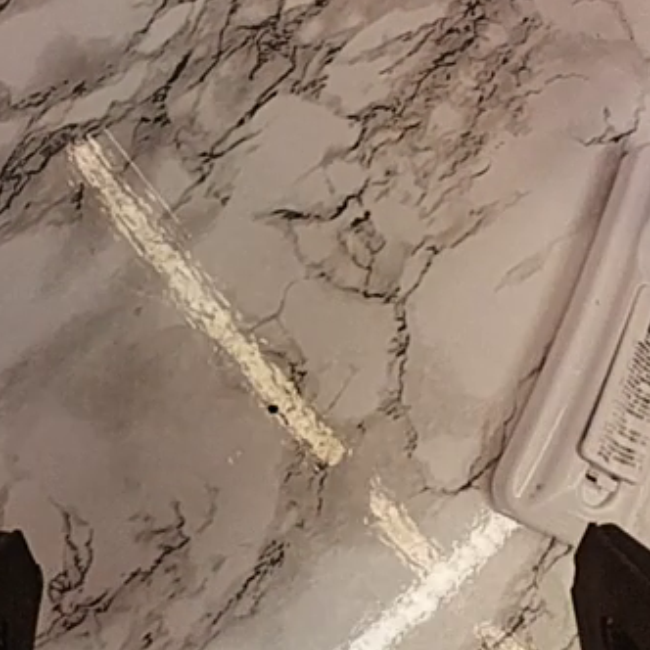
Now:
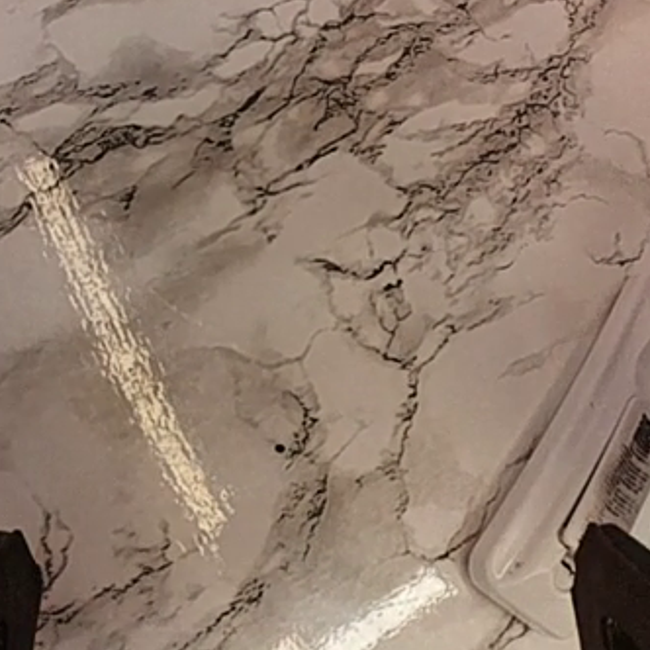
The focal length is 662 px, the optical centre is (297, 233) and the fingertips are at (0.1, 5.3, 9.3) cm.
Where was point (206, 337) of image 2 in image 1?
[178, 315]
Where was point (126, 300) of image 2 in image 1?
[95, 296]
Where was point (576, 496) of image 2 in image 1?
[591, 404]
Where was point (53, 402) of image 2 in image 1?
[49, 408]
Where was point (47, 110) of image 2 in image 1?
out of view
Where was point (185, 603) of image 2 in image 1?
[210, 575]
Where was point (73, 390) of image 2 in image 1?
[65, 393]
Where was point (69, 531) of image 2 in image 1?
[88, 525]
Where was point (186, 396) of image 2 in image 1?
[171, 375]
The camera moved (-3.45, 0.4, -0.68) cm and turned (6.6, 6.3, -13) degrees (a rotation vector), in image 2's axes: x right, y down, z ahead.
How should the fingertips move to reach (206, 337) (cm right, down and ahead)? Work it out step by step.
Same point in image 1: (178, 315)
Lens distortion: small
Without the rotation = (178, 315) rotated by (-6.6, -6.3, 13) degrees = (73, 358)
Shift in x = 73 - 206 = -133 px
Pixels from centre = 73 - 297 = -224 px
Depth = (focal length * move right - pixels from centre * move ahead) / shift = (662 * (-3.45) - (-224) * (-0.68)) / (-133) = (-2283.9 - 152.32) / (-133) = -2436.22 / (-133) = 18.3 cm
Right of the camera = (x - centre x) * depth / focal length = (206 - 297) * 18.3 / 662 = -2.5 cm
Down from the camera = (y - centre y) * depth / focal length = (337 - 233) * 18.3 / 662 = 2.9 cm
From the fingertips = (right, down, depth) - fingertips = (-2.5, 2.9, 18.3) - (0.1, 5.3, 9.3) = (-2.6, -2.4, 9.0) cm
Between the fingers? no
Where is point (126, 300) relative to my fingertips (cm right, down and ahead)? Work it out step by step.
Same point in image 1: (95, 296)
Lens distortion: small
Without the rotation = (95, 296) rotated by (-6.6, -6.3, 13) degrees = (-9, 319)
Shift in x = -9 - 126 = -135 px
Pixels from centre = -9 - 297 = -306 px
Depth = (focal length * move right - pixels from centre * move ahead) / shift = (662 * (-3.45) - (-306) * (-0.68)) / (-135) = (-2283.9 - 208.08) / (-135) = -2491.98 / (-135) = 18.5 cm
Right of the camera: about -4.9 cm
Down from the camera: about 1.9 cm
From the fingertips = (right, down, depth) - fingertips = (-4.9, 1.9, 18.5) - (0.1, 5.3, 9.3) = (-5.0, -3.4, 9.2) cm
Between the fingers? no
